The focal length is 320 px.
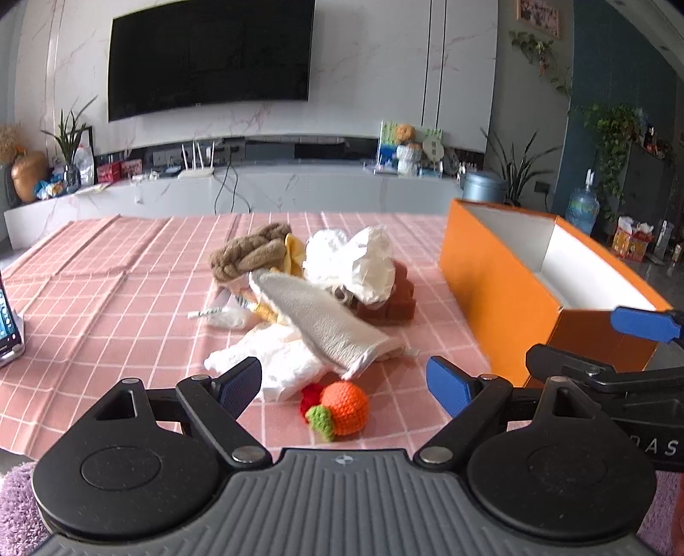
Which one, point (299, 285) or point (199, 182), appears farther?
point (199, 182)

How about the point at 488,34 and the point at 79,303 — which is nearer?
the point at 79,303

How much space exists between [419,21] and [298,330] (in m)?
2.027

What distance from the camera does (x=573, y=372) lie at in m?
0.107

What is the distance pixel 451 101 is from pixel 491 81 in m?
0.359

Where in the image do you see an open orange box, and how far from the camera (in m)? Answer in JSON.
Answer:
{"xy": [505, 291], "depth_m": 0.285}

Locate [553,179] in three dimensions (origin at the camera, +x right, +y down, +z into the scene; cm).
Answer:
(165.9, -84.7, 203.7)

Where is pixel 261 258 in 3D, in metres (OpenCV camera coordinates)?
(-0.099, -0.034, 0.375)

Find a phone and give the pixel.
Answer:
[9,325]

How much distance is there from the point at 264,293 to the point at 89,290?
0.351 meters

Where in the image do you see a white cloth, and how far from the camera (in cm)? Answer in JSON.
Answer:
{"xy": [364, 261], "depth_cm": 31.1}

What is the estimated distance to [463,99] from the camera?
166.2cm

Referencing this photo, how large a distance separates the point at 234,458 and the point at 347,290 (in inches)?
11.34

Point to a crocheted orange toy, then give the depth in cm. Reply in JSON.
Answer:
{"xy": [342, 406], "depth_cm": 22.0}

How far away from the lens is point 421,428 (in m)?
0.243

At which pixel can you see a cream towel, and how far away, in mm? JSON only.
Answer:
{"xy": [325, 316], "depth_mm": 271}

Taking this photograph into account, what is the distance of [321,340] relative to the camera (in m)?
0.248

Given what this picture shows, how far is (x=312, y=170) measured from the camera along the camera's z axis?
1628 millimetres

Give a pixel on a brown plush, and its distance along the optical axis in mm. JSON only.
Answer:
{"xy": [250, 252], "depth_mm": 389}

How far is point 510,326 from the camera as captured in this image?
0.893 feet

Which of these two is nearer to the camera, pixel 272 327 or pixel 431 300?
pixel 272 327

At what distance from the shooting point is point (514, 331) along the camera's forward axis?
0.863ft

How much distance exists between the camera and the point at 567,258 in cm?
42.5
